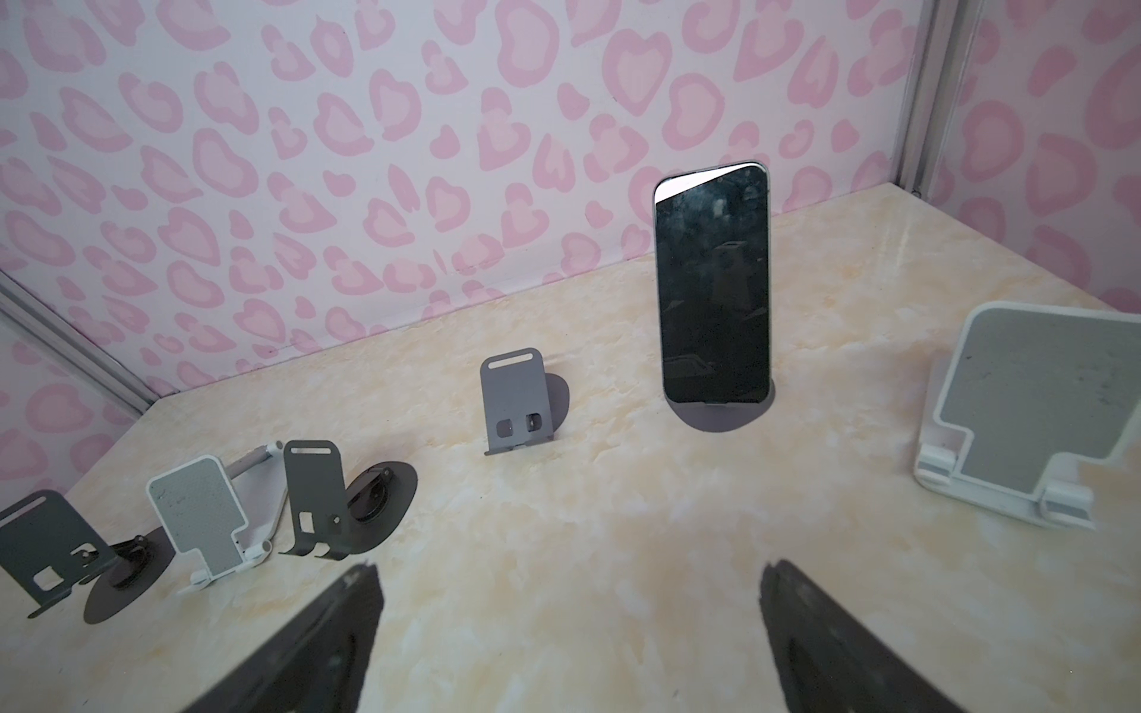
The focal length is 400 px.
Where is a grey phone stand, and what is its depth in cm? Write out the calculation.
Pixel: (525, 394)
Edge pixels: (483, 403), (569, 397)
Size in the image = √((569 - 483)² + (403 - 397)²) = 86 px
Actual size ≈ 8.1 cm
Distance from the camera = focal length · actual size / size in the image = 400 · 8.1 / 86 = 37.7 cm
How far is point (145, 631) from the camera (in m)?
0.335
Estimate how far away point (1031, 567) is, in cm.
20.1
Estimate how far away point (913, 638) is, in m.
0.195
